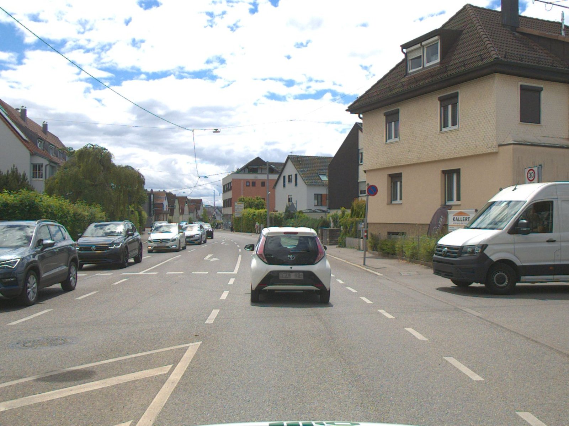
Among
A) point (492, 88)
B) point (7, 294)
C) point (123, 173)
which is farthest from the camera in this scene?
point (123, 173)

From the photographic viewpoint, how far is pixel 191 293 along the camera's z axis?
41.0ft

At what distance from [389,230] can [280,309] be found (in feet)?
58.9

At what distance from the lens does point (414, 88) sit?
2442 cm

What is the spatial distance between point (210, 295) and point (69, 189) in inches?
1360

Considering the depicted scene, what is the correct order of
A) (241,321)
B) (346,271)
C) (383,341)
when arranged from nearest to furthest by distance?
(383,341)
(241,321)
(346,271)

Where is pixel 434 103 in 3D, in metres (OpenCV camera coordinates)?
(6.34, -4.40, 24.24)

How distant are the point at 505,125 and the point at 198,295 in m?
14.3

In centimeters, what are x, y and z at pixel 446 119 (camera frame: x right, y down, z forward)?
(673, -373, 2383)

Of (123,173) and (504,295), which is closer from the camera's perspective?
(504,295)

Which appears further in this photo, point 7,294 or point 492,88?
point 492,88

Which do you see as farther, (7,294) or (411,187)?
(411,187)

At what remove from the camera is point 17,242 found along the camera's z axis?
39.2 ft

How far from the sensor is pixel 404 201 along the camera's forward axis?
86.2ft

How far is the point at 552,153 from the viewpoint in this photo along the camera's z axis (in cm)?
2131

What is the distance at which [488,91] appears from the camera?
21268 millimetres

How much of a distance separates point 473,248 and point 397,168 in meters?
13.9

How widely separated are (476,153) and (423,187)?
11.3ft

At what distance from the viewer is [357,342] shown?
23.5ft

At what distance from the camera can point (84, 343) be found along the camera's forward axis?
7012mm

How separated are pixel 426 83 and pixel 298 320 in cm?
1742

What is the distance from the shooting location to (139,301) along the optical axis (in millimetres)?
11066

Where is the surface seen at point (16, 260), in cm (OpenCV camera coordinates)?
(-505, 86, 1083)
